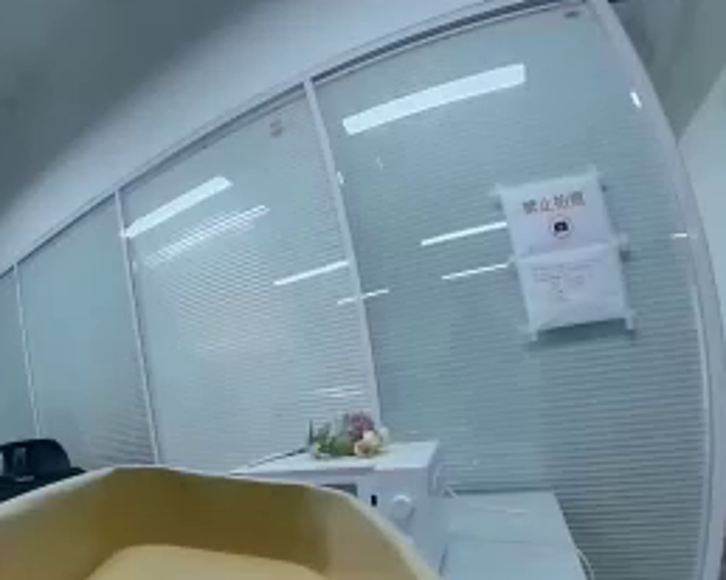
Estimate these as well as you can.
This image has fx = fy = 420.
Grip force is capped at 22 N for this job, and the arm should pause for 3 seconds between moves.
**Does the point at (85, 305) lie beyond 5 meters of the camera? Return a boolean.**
false

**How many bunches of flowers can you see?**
You can see one bunch of flowers.

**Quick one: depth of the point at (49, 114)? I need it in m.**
2.63

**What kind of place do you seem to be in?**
An office-like indoor room

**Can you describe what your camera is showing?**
A yellowish, open-topped object fills the bottom of the view, with a white appliance behind it that has flowers on top. Behind that is a wall of glass panels with horizontal stripes, reflecting ceiling lights. Two sheets of paper are taped to the glass on the right, and something black is at the left edge.

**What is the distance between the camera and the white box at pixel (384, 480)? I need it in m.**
0.82

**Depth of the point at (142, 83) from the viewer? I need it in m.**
2.32

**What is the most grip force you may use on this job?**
The most grip force you may use is 22 N.

